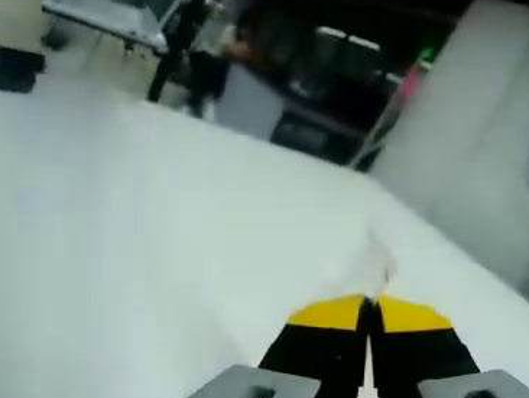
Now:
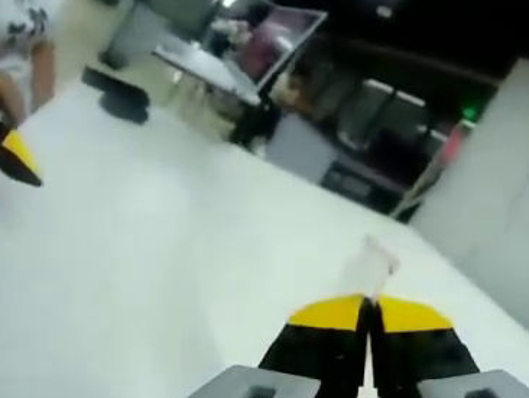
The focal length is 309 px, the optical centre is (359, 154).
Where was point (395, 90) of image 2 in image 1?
[347, 35]
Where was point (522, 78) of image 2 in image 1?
[482, 15]
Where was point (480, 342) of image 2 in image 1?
[457, 314]
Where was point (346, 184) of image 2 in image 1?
[299, 133]
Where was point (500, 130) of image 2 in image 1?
[460, 71]
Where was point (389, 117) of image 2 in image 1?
[343, 64]
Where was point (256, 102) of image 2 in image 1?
[162, 42]
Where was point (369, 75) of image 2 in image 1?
[319, 23]
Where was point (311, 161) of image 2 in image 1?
[263, 114]
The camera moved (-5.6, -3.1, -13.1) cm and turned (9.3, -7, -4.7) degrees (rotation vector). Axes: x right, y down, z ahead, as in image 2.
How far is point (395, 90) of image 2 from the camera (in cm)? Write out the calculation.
Same point in image 1: (347, 35)
Lens distortion: too large to triangulate
Estimated depth: about 374.4 cm
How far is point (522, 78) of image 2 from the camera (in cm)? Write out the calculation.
Same point in image 1: (482, 15)
Lens distortion: too large to triangulate
Estimated depth: about 269.4 cm
